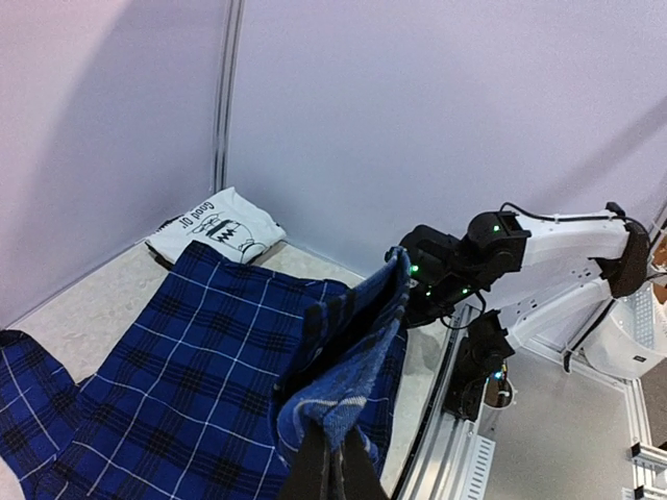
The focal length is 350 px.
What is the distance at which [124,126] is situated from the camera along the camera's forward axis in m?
0.604

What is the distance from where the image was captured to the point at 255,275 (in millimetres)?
679

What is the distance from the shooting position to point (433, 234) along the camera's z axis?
1.480ft

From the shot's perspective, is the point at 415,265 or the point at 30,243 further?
the point at 30,243

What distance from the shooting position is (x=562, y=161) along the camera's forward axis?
561 mm

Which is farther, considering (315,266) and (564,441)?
(315,266)

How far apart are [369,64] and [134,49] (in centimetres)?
46.6

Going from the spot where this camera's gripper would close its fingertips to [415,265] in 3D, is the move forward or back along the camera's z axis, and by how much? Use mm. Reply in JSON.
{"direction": "forward", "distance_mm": 360}

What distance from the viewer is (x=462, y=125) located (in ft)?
2.055

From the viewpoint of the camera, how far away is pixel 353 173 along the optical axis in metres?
0.779

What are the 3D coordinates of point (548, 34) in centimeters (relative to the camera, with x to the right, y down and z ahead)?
(38.4, -37.0, 47.0)

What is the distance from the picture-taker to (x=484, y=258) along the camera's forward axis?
0.421 meters

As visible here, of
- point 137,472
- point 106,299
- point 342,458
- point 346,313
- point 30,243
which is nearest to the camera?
point 342,458

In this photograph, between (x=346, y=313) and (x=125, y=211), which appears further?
(x=125, y=211)

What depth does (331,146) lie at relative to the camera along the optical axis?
2.540 feet

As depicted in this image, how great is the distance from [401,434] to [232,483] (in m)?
0.271

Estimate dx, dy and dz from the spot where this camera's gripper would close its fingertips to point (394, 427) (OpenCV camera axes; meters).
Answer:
(0.102, 0.243, 0.423)

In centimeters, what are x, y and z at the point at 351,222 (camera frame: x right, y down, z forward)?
(4.9, -5.3, 83.9)

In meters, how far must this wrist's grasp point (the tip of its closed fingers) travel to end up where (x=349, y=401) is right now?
0.016

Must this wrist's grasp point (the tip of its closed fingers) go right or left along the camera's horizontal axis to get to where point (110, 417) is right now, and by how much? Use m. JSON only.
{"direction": "left", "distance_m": 0.322}

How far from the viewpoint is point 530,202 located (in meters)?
0.623

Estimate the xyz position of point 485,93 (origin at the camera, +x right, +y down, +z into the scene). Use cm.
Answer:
(28.7, -28.1, 57.7)

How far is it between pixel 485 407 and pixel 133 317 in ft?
2.208

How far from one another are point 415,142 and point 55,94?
68.1 centimetres

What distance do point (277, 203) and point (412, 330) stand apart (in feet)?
1.538

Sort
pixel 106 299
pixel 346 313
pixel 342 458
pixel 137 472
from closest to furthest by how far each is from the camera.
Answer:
pixel 342 458 < pixel 346 313 < pixel 137 472 < pixel 106 299

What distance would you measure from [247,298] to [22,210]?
0.457 meters
